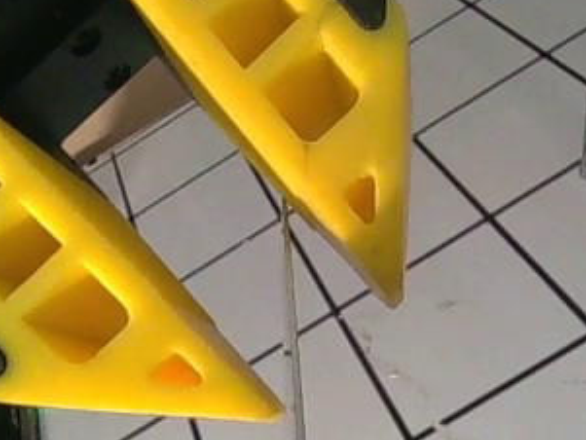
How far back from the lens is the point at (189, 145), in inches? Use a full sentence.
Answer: The estimated depth of the point at (189, 145) from the camera is 24.6 inches.
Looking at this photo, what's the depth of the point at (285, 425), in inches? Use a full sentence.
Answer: The picture puts the point at (285, 425) at a depth of 15.4 inches.
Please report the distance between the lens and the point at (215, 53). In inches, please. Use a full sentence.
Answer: Along the camera's viewing axis, the point at (215, 53) is 3.9 inches out.
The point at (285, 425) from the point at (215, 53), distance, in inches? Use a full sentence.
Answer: As the crow flies, the point at (285, 425) to the point at (215, 53) is 12.5 inches.
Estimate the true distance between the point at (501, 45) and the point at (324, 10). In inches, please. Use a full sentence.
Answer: The distance separating the point at (501, 45) and the point at (324, 10) is roughly 18.3 inches.
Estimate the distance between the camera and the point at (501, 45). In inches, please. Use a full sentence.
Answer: The camera is separated from the point at (501, 45) by 21.1 inches.
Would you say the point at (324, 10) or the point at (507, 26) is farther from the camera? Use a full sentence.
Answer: In this photo, of the point at (324, 10) and the point at (507, 26), the more distant one is the point at (507, 26).
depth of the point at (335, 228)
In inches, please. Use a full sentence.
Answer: The range from the camera to the point at (335, 228) is 4.0 inches.
